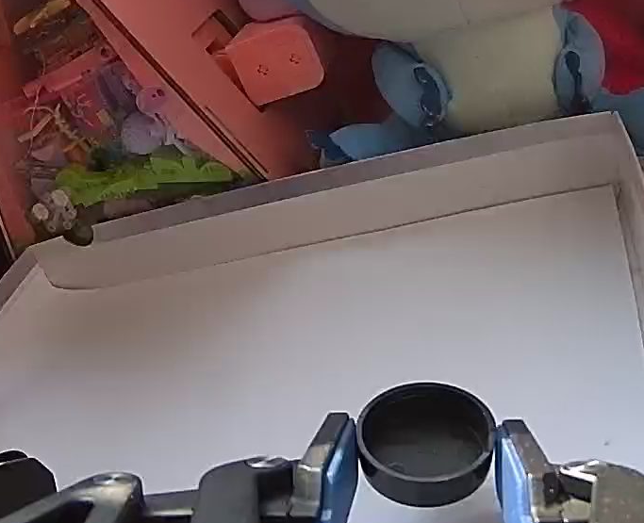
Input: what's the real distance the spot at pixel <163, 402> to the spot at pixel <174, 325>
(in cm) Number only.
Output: 4.7
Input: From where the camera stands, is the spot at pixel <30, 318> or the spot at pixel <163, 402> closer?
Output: spot at pixel <163, 402>
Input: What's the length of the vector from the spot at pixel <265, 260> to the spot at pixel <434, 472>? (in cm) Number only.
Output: 17.8
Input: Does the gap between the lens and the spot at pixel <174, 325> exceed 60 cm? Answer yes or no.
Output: No.
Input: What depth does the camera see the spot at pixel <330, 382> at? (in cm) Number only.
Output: 23.5
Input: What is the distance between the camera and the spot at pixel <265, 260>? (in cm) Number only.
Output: 31.1
